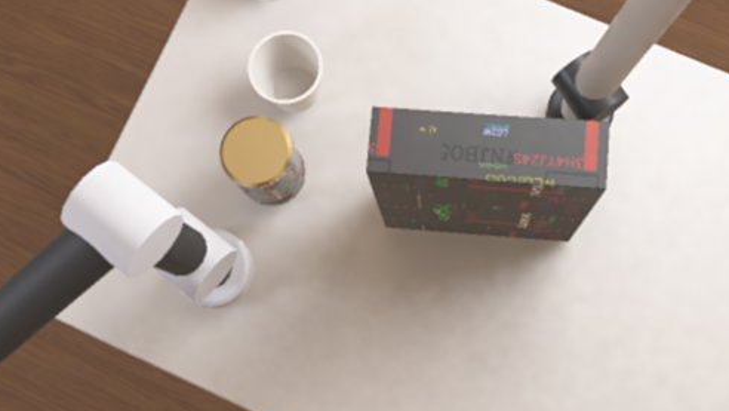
The distance between the lens and the box at pixel x=486, y=172 is 88 cm.
The z-distance from the camera to the spot at pixel x=282, y=39 is 115 cm.
The can at pixel x=263, y=160 is at a depth of 108 cm.
The camera sees the spot at pixel x=572, y=107 at a depth of 106 cm.
